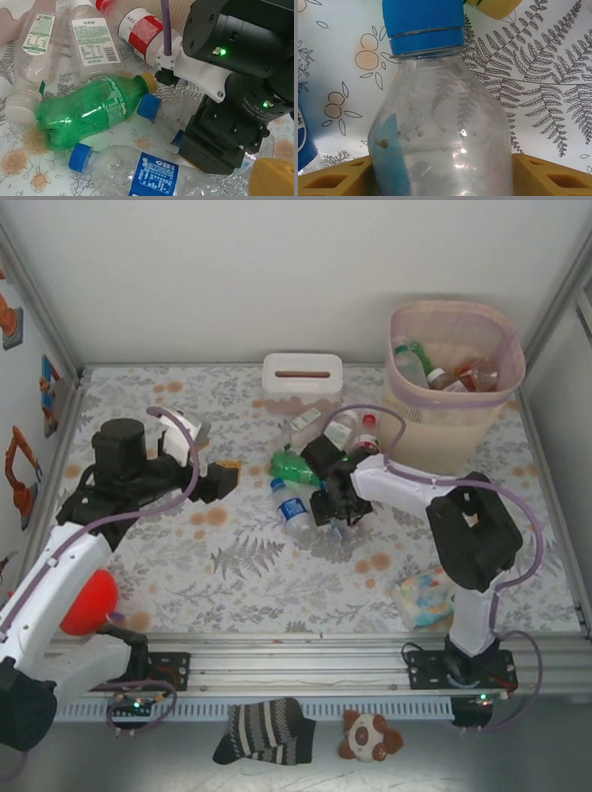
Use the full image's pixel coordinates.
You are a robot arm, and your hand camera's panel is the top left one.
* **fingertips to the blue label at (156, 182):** 23.8 cm
